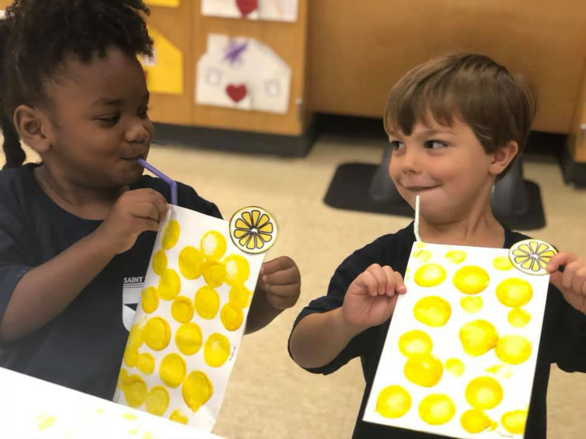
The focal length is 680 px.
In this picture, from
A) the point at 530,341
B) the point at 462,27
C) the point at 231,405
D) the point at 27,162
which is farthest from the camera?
the point at 462,27

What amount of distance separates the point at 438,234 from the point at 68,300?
1.20 feet

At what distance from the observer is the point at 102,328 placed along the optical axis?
27.6 inches

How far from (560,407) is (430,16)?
89 centimetres

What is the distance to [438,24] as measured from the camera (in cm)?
155

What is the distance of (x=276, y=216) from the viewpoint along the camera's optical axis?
1.72 m

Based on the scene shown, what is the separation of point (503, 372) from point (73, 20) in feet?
1.62

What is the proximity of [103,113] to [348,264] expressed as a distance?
0.28 meters

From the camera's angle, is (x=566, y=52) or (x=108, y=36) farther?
(x=566, y=52)

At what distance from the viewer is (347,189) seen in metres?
1.89

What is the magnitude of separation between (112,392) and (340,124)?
65.3 inches

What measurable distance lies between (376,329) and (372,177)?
4.24 feet

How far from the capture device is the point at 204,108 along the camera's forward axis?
2.11 meters

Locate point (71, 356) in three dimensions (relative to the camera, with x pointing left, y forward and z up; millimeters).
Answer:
(226, 694, -140)

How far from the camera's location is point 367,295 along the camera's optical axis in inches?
23.3

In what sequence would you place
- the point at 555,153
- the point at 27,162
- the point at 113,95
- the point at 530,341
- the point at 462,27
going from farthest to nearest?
1. the point at 555,153
2. the point at 462,27
3. the point at 27,162
4. the point at 113,95
5. the point at 530,341

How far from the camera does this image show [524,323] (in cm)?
54

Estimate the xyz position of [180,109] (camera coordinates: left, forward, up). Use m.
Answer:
(0.34, 2.08, 0.34)

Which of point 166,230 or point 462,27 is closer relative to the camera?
point 166,230

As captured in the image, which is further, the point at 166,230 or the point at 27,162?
the point at 27,162

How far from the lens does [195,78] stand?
2.04m

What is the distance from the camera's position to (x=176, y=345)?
25.3 inches

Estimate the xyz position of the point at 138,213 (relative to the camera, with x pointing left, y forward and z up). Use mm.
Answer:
(141, 622, 5)
